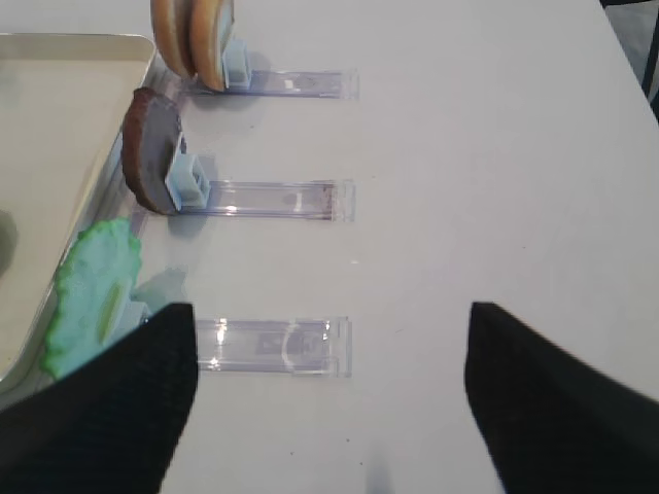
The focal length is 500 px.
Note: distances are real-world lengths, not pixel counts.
The segment joining pixel <407, 223> and pixel <481, 465> has a length of 165 millimeters.
The segment joining pixel <173, 174> and pixel <480, 223> has a length of 221 millimeters.
The segment joining pixel <198, 258> and pixel <165, 356> has a length of 254 millimeters.
